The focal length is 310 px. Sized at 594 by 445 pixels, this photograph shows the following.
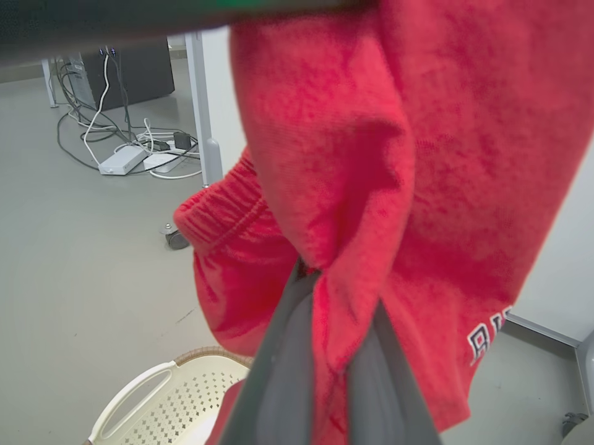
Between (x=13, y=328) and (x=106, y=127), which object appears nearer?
(x=13, y=328)

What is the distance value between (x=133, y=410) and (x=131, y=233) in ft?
1.931

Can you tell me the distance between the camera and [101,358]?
590 millimetres

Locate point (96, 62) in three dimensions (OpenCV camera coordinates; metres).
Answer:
(-0.951, -0.762, 1.506)

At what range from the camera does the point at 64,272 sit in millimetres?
763

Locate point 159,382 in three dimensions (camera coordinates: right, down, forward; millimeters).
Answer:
(-178, 210, 411)

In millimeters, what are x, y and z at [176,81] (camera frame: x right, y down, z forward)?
(-874, -1027, 2273)

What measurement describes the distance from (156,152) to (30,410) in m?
0.944

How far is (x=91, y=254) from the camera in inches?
31.92

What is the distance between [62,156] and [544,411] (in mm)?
1671

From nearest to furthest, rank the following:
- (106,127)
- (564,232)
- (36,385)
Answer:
(564,232)
(36,385)
(106,127)

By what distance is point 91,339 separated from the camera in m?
0.623

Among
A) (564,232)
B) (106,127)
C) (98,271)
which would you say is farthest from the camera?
(106,127)

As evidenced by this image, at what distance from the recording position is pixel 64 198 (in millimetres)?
1012

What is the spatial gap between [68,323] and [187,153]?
2.561ft

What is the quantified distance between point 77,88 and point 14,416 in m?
1.583

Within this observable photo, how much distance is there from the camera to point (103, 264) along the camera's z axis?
786 mm

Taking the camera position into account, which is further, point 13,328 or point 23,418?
point 13,328

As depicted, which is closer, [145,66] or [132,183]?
[132,183]

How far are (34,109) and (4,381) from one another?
166.6 cm

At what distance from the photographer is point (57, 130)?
1437mm

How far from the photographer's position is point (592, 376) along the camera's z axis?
0.474 meters

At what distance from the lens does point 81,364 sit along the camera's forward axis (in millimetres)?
580
